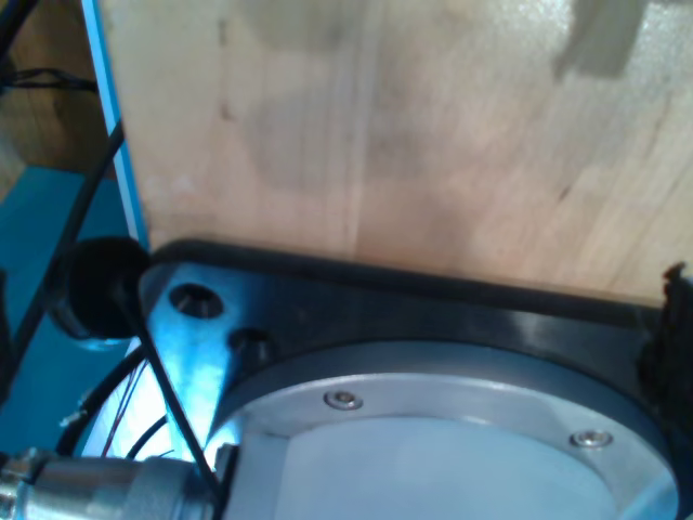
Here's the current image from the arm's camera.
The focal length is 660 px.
the pale wooden board at (412,129) depth:
102 millimetres
estimated 3D distance, the pale wooden board at (412,129) to the black base plate at (433,303):
37 millimetres
the black base plate at (433,303) depth (from camera):
125 millimetres
